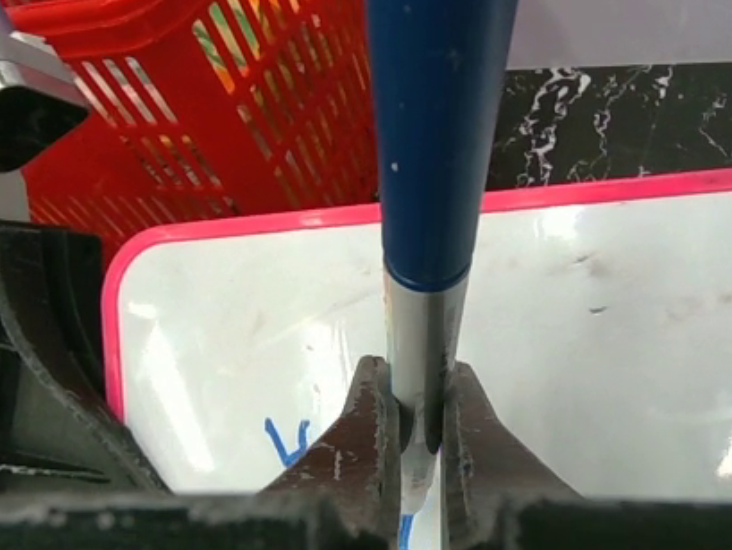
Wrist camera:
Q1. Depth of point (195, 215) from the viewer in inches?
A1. 18.0 inches

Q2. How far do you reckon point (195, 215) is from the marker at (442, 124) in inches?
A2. 16.3 inches

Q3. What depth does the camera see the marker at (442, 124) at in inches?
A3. 2.3 inches

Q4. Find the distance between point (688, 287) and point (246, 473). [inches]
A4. 5.7 inches

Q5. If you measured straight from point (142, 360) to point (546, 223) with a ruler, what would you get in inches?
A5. 5.5 inches

